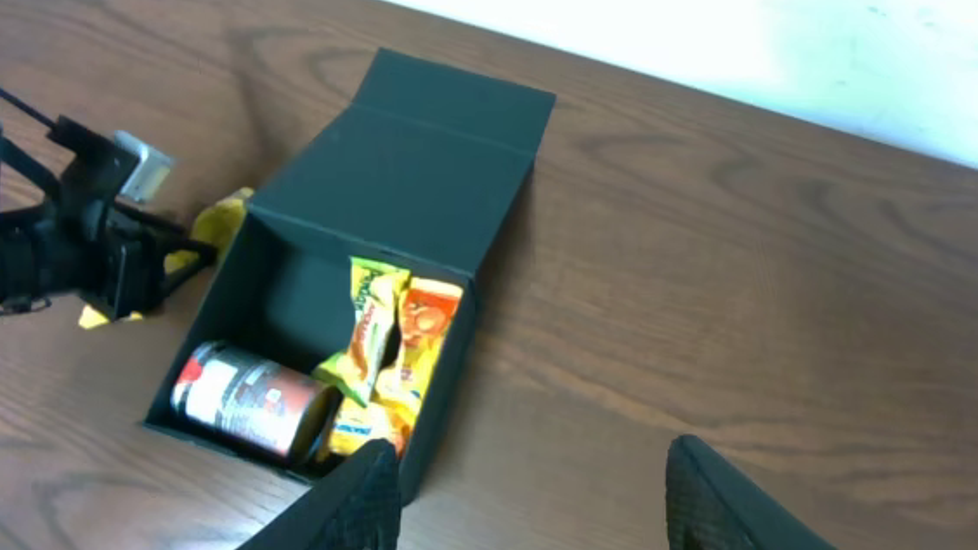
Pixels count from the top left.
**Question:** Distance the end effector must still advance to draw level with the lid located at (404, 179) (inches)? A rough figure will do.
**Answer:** 17

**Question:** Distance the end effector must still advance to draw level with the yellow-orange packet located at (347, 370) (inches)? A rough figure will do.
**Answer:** 12

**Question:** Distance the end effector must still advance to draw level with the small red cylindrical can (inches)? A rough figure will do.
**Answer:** 11

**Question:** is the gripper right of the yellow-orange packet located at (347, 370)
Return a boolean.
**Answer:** true

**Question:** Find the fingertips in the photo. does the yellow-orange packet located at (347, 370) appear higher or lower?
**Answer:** higher

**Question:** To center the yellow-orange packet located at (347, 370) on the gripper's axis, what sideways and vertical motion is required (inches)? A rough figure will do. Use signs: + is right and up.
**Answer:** (-6, -8)

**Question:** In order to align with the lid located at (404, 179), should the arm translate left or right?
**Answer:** left

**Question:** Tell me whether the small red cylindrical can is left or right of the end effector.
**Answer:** left

